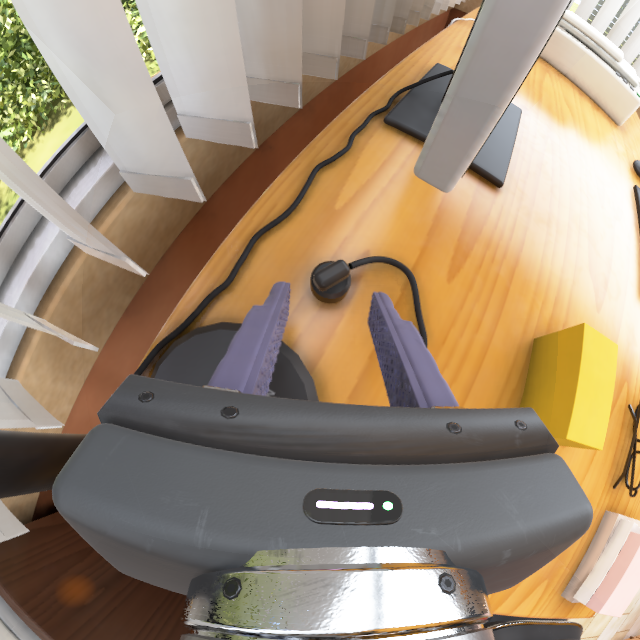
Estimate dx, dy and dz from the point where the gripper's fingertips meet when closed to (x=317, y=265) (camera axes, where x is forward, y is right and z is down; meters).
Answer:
(0.044, -0.009, -0.034)

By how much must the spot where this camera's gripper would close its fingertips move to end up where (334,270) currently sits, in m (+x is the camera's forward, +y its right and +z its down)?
(0.026, 0.004, -0.027)

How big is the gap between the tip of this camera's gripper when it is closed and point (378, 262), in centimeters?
7.8

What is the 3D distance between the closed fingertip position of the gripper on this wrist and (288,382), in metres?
0.068

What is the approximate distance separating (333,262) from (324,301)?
0.036 m

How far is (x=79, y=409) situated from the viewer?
387 millimetres

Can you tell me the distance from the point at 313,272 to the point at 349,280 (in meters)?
0.030

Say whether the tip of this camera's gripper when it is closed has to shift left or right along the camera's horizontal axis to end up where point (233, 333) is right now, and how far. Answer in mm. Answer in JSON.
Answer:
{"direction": "left", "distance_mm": 75}

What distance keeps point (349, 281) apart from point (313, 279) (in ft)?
0.102

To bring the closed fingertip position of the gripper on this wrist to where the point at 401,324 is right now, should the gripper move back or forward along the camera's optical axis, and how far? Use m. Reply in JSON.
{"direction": "back", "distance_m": 0.052}

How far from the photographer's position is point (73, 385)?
337 mm

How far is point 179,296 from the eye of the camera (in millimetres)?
546

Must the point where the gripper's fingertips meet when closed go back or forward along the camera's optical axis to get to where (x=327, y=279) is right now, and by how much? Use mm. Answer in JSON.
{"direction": "forward", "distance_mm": 24}

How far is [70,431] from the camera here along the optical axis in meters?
0.378

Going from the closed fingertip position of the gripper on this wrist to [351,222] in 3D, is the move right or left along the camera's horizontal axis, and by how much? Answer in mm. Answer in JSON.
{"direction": "right", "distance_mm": 24}

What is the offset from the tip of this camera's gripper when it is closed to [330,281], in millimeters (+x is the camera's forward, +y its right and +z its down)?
(25, 1, -18)

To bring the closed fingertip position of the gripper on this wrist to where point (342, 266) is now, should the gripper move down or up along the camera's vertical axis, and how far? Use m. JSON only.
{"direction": "up", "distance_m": 0.030}

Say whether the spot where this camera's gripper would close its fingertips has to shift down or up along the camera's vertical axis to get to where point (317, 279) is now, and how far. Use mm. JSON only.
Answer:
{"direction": "up", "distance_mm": 20}

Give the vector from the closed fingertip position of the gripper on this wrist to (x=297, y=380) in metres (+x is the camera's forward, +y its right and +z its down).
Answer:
(0.017, -0.024, 0.057)

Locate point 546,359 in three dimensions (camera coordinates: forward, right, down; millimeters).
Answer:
(230, 214, 37)
